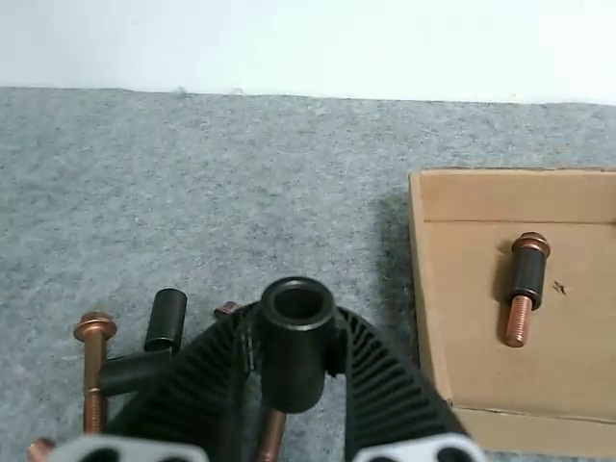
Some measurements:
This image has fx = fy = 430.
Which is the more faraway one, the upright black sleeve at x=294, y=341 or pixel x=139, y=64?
pixel x=139, y=64
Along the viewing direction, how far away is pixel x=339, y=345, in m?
around 0.114 m
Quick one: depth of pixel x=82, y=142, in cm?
around 40.2 cm
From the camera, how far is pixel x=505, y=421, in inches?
around 6.4 in
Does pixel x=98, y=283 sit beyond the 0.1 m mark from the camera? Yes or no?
yes
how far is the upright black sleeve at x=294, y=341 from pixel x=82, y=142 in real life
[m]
around 0.378 m
